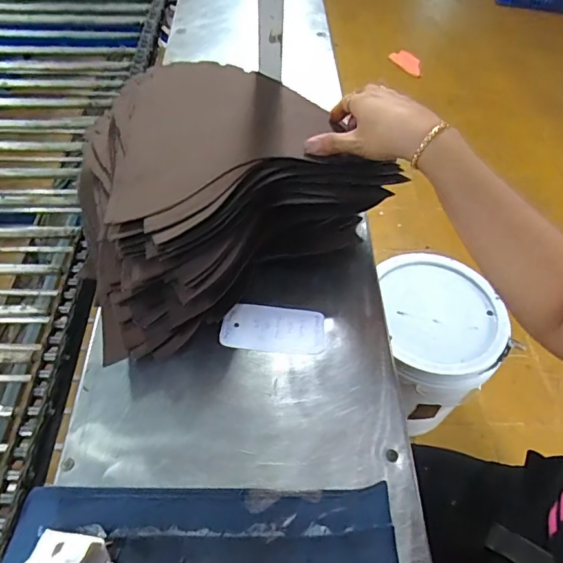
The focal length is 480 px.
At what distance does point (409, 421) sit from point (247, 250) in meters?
0.792

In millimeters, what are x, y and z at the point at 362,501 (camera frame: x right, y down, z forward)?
(63, 172, 376)

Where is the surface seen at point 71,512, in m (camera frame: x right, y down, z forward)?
(-0.163, 0.180, 0.374)

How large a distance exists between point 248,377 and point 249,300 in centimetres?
8.2

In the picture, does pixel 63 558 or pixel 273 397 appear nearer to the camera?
pixel 63 558

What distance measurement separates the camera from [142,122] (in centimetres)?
51.2

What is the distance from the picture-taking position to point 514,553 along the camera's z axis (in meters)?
0.389

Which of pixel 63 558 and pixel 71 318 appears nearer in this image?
pixel 63 558

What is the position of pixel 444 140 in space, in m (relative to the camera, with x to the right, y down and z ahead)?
(0.137, -0.119, 0.403)

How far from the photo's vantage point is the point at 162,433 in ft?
1.386

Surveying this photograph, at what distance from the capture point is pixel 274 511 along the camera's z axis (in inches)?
15.01

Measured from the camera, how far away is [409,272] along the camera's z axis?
104.1 centimetres

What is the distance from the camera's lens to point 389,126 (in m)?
0.416

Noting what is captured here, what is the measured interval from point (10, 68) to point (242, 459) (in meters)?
0.802

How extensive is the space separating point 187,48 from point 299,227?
0.574 meters

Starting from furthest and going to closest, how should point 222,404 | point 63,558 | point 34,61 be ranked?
point 34,61 > point 222,404 > point 63,558

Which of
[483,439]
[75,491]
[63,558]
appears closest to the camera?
[63,558]

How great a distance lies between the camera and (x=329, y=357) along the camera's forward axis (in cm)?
47.2

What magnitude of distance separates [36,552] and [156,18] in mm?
920

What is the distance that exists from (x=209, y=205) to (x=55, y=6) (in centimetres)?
87.3

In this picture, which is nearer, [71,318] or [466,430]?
[71,318]

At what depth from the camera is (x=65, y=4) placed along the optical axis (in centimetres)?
101.3

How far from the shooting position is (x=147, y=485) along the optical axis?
15.42 inches
